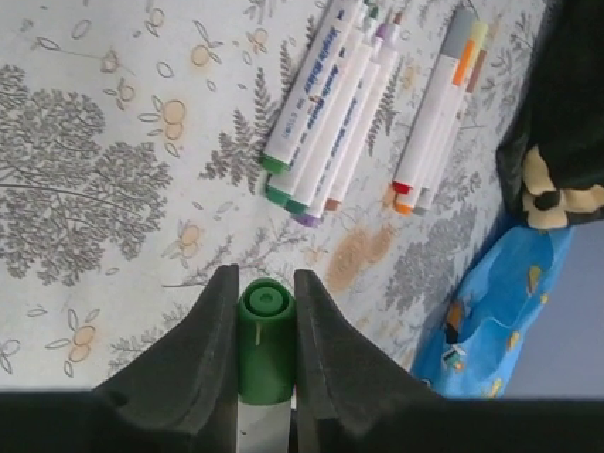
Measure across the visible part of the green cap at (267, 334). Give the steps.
True size: about 2.8 cm
Edge pixels: (267, 279), (267, 404)
Apparent size = 404 - 279 = 125 px
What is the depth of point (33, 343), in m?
0.225
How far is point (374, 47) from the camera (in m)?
0.312
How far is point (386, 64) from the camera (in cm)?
32.4
